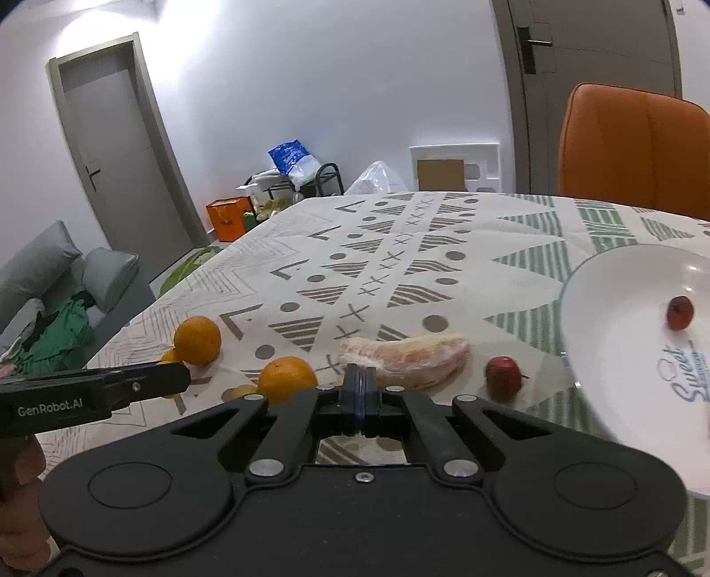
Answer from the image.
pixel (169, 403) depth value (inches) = 8.8
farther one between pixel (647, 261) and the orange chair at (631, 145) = orange chair at (631, 145)
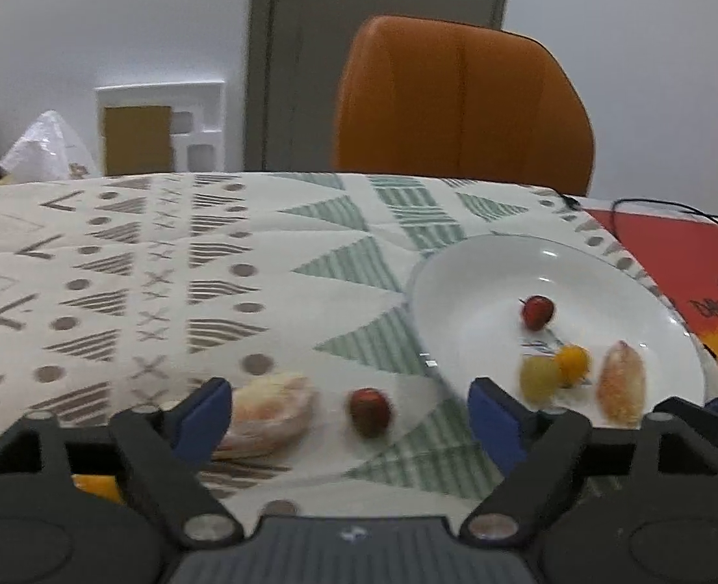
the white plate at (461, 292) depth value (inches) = 12.8
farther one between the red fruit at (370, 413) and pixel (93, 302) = pixel (93, 302)
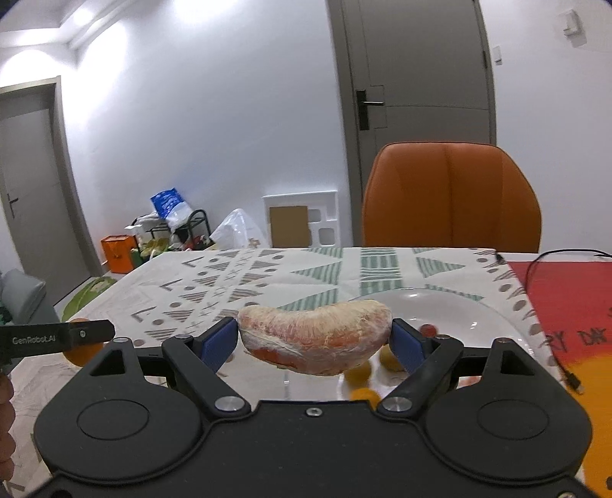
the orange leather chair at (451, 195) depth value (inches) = 25.9
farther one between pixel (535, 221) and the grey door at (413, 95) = grey door at (413, 95)
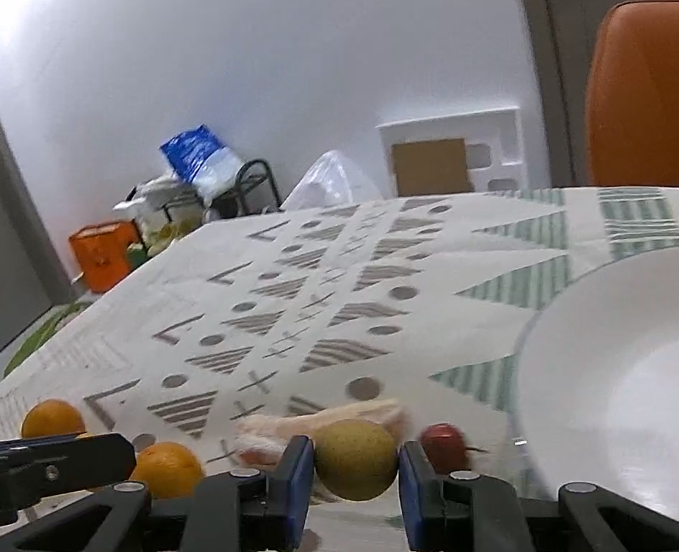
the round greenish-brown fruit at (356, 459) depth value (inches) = 4.9
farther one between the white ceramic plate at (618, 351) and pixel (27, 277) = pixel (27, 277)
